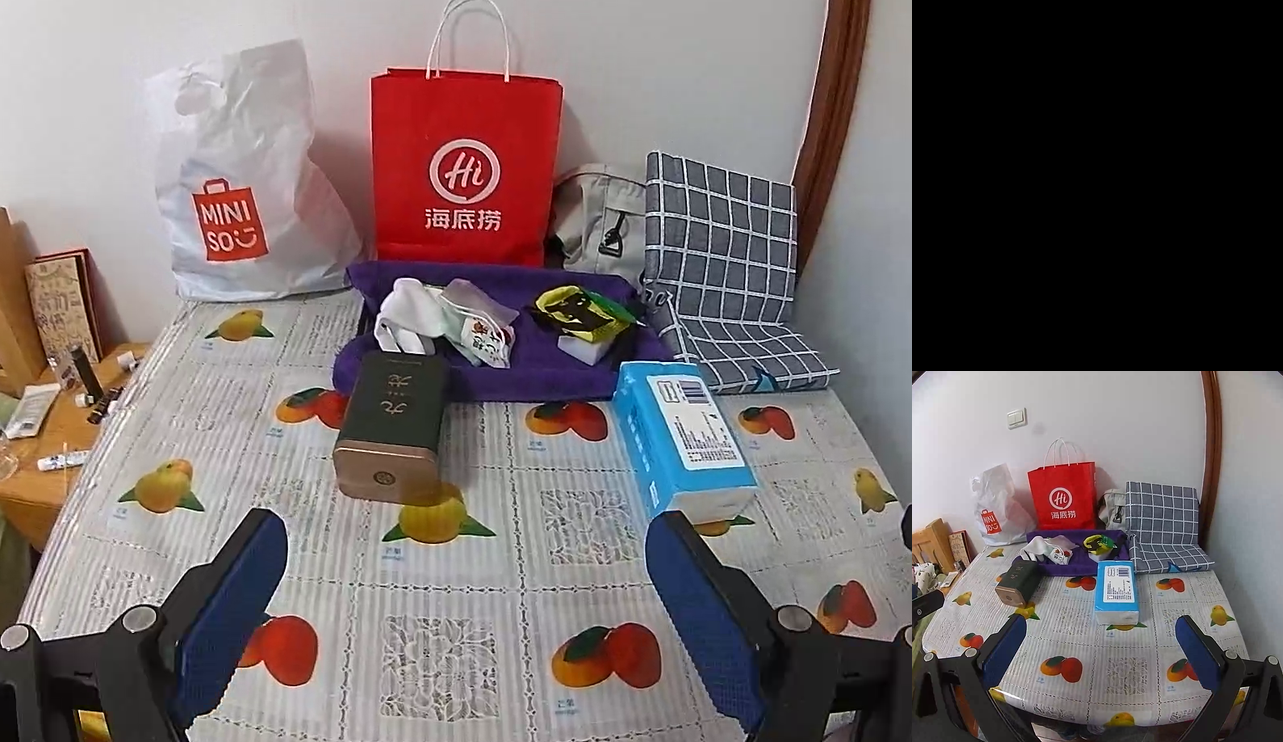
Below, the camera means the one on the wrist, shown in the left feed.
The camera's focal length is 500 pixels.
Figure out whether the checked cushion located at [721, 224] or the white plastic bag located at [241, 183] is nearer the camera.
The white plastic bag

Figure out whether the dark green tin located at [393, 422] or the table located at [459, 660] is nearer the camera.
The table

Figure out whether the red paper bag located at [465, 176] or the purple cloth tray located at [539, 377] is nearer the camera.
The purple cloth tray

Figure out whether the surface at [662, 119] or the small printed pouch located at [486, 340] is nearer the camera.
The small printed pouch located at [486, 340]

